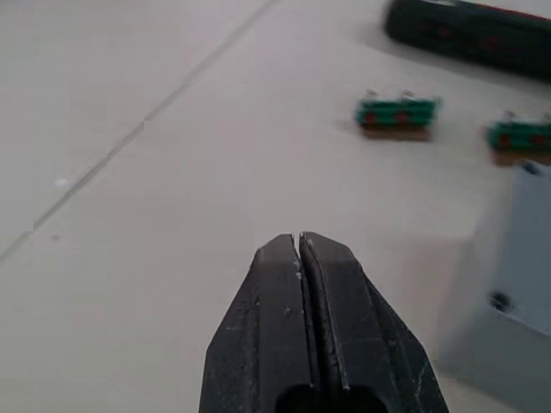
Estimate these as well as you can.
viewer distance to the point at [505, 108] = 30 centimeters.
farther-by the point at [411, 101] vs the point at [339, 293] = 20 centimeters.
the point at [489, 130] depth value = 28 centimeters.
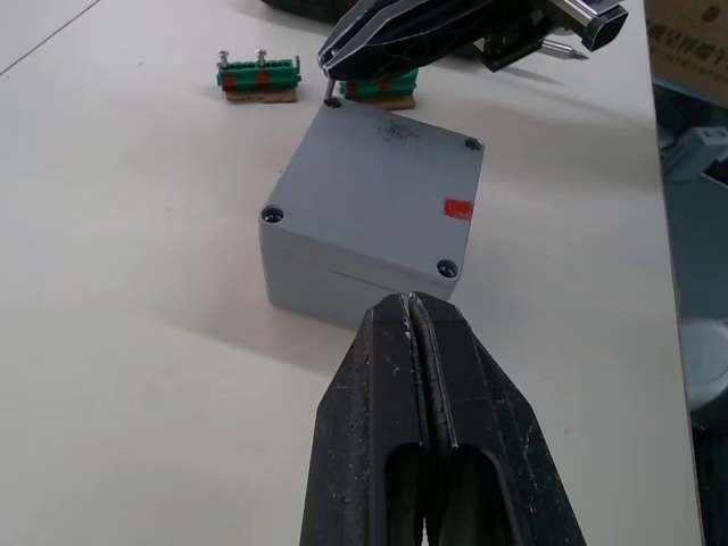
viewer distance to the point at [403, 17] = 16 centimeters.
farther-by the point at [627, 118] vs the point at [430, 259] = 16 centimeters.
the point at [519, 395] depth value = 7 centimeters.
